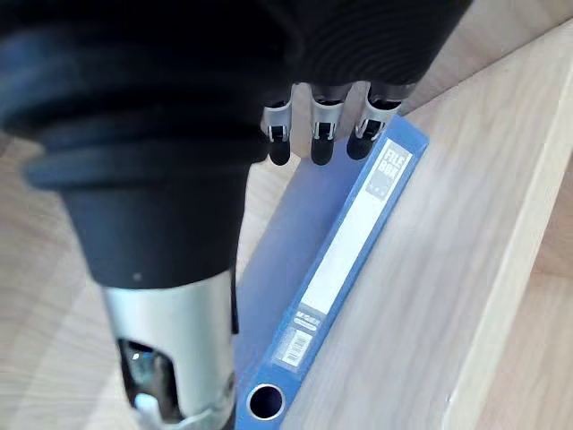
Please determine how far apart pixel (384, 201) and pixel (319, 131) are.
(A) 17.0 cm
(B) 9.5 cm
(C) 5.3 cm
B
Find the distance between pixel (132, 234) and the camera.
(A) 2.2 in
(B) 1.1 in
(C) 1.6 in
A
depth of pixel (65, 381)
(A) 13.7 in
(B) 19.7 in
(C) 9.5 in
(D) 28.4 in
A
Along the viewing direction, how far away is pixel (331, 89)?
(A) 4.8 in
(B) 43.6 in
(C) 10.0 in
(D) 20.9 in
A
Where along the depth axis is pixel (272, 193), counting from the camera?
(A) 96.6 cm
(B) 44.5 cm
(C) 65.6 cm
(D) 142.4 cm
B
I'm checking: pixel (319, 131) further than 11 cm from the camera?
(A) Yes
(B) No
A
